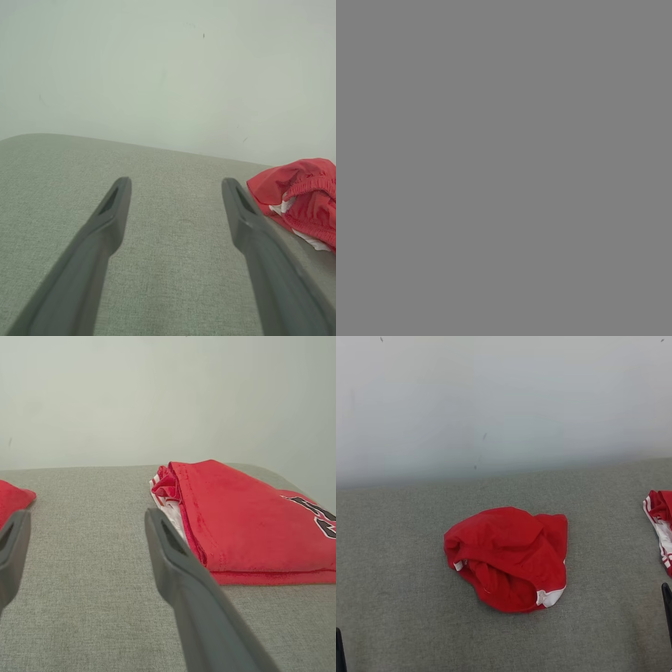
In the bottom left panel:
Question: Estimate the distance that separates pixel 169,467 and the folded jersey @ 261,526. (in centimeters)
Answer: 12.7 centimeters

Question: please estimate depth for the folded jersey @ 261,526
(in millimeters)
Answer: 304 millimeters

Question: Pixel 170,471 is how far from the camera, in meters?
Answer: 0.362 meters

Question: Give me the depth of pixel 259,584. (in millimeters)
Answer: 276 millimeters

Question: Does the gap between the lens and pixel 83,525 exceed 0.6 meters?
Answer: Nope

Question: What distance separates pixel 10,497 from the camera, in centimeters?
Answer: 28.9 centimeters

